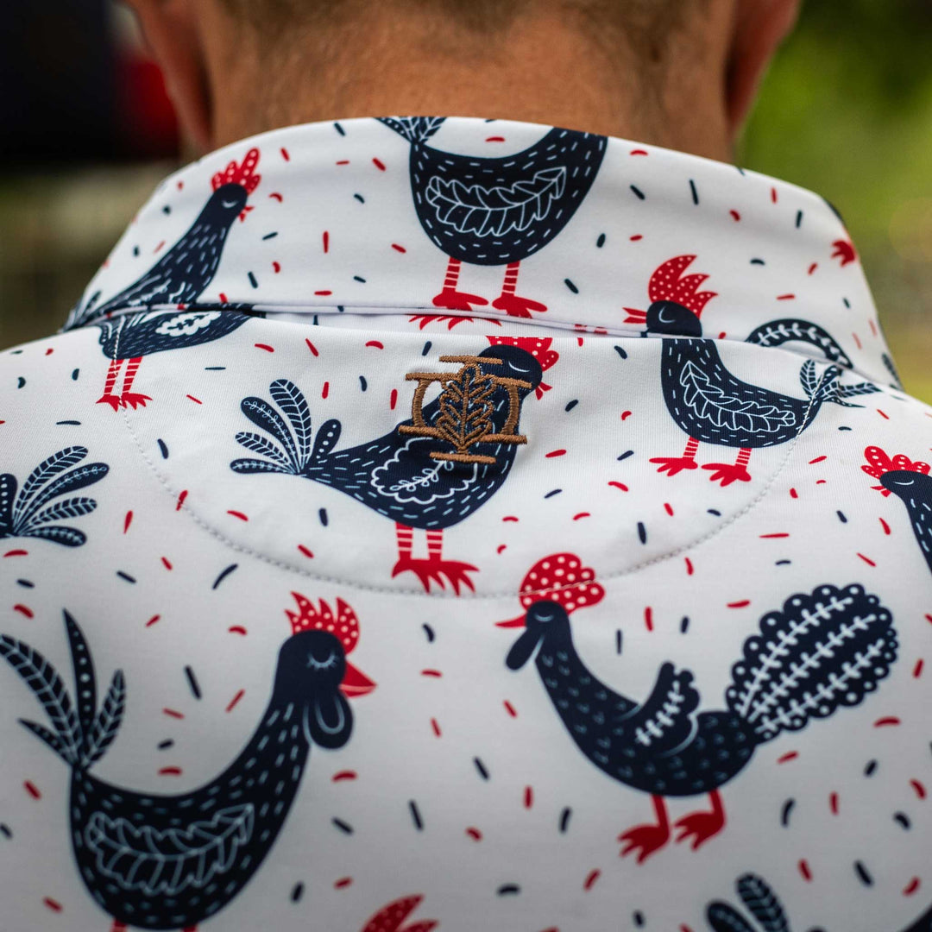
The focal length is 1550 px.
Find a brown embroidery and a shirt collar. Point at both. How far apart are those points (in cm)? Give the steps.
Brown embroidery: pixel (466, 408), depth: about 34.7 cm
Shirt collar: pixel (499, 218), depth: about 36.3 cm
Gap in the image plane: about 4.6 cm
Depth gap = 36.3 - 34.7 = 1.6 cm
Straight-line distance = sqrt(gap in the image plane^2 + depth gap^2) = sqrt(4.6^2 + 1.6^2) = 4.9 cm
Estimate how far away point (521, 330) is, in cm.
36.0
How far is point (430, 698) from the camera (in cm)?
31.9
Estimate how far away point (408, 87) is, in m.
0.383
